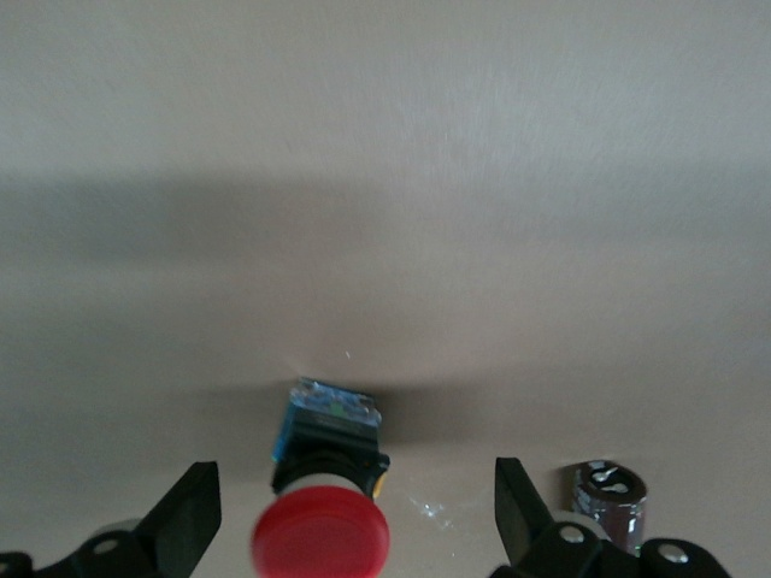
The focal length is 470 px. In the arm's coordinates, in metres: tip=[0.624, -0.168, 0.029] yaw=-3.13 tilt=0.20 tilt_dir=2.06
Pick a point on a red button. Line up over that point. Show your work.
Red button: pixel (322, 540)
Where the gripper would land: (359, 470)
Offset right in the image ≈ -0.011 m
Offset up in the image ≈ 0.008 m, ignoring height (the point only appears below the landing spot because of the viewpoint)
Image right, in the arm's axes = (cos(yaw), sin(yaw)) = (cos(-3.13), sin(-3.13)) = (-1.000, -0.012)
Image up, in the arm's axes = (-sin(yaw), cos(yaw)) = (0.012, -1.000)
Move = offset right × image right + offset up × image up = -0.011 × (-1.000, -0.012) + 0.008 × (0.012, -1.000) = (0.011, -0.008) m
Target = tip + move = (0.624, -0.168) + (0.011, -0.008) = (0.635, -0.176) m
Length of the move = √(0.011² + (-0.008)²) = 0.014 m
Lined up to begin with (within 0.02 m)? 0.014 < 0.02, so yes
